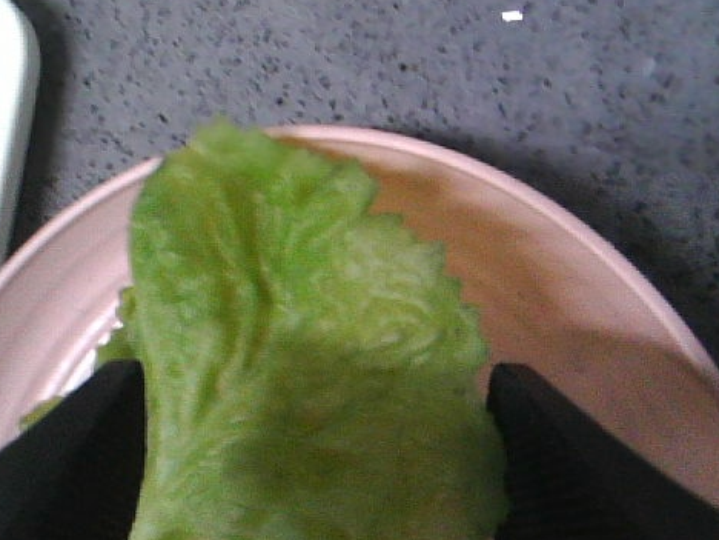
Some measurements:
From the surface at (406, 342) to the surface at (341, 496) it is 1.1 inches.
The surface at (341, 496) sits 4.5 inches from the camera.
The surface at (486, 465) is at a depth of 4.5 inches.
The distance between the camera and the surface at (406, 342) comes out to 5.1 inches.
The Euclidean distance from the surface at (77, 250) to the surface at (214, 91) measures 2.4 inches.
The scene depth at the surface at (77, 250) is 7.6 inches.
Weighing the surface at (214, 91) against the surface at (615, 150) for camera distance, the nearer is the surface at (615, 150).
